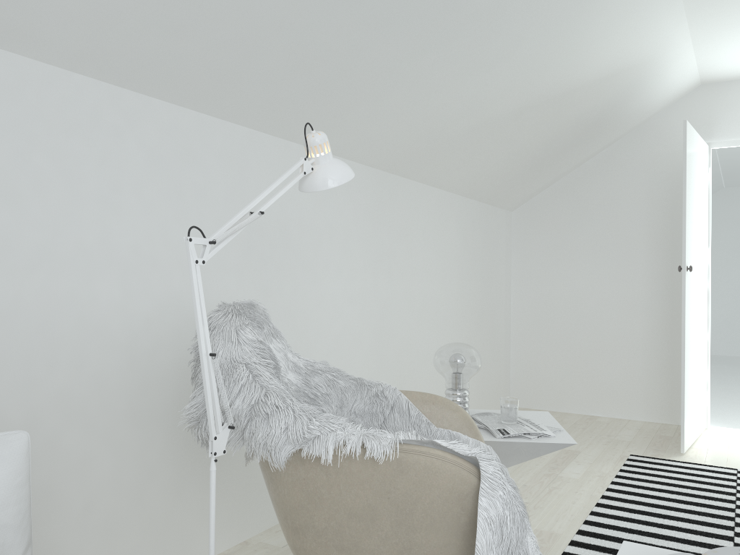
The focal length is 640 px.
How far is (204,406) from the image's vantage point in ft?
5.00

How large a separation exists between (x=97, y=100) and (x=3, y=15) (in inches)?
14.4

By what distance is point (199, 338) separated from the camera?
1.18m

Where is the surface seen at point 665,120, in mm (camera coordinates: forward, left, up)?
(4770, -2203, 1170)

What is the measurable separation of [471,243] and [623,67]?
4.92 feet

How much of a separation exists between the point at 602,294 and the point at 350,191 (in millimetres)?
2683

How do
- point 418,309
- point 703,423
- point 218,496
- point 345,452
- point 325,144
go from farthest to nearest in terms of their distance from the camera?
point 703,423 > point 418,309 > point 218,496 > point 325,144 > point 345,452

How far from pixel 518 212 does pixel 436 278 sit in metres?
1.61

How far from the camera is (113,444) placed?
199 centimetres

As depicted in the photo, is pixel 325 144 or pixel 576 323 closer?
pixel 325 144

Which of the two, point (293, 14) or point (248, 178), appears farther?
point (248, 178)

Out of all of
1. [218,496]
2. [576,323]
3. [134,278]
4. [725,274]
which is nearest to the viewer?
[134,278]

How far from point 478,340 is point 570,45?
2.24m

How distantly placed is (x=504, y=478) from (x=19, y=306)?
133 centimetres

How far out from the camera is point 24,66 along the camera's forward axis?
1741mm

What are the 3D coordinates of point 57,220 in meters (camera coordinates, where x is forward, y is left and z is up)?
(1.83, 0.89, 0.16)

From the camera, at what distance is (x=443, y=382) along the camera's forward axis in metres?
4.16

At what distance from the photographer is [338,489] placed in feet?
4.60

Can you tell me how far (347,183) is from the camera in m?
3.16

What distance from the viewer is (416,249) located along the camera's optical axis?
3816 millimetres

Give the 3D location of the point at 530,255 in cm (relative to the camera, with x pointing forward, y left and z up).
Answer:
(528, -132, 18)

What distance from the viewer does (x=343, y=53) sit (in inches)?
93.6

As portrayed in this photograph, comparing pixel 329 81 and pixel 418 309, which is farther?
pixel 418 309
